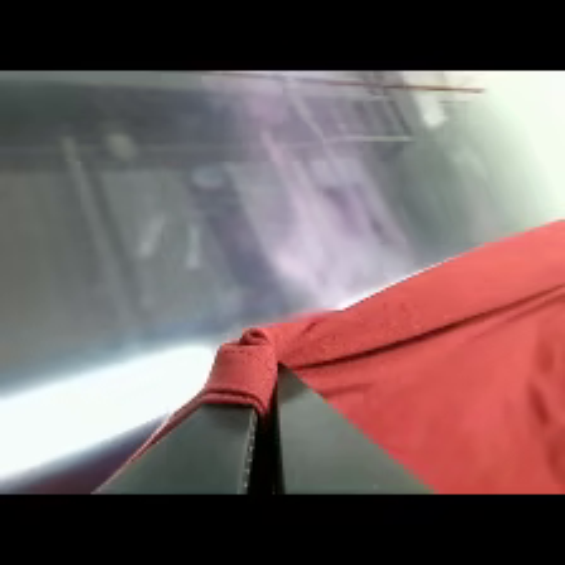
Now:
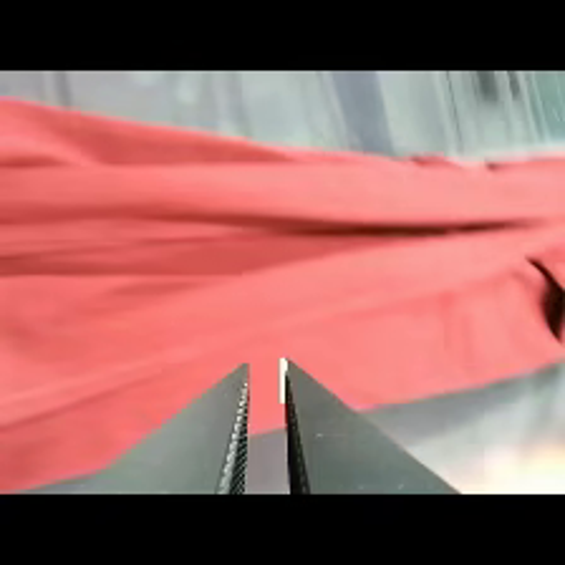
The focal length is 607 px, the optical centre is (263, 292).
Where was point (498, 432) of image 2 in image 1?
out of view
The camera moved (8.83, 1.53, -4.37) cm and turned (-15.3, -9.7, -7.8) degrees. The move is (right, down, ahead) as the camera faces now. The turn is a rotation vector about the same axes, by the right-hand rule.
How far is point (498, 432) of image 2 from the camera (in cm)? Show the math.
Match in image 1: out of view, so can't triangulate
Depth by eye ≈ 43.9 cm
